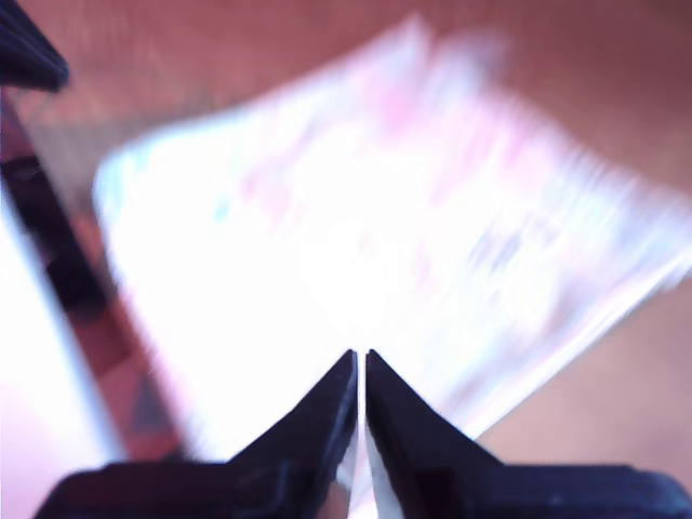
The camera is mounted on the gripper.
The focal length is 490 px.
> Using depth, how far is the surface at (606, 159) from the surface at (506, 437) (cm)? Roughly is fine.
17
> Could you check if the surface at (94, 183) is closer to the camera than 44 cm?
yes
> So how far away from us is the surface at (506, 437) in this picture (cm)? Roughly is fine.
20
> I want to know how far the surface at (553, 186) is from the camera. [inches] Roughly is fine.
11
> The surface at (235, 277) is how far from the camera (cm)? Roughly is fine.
26
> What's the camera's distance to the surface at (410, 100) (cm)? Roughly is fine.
32
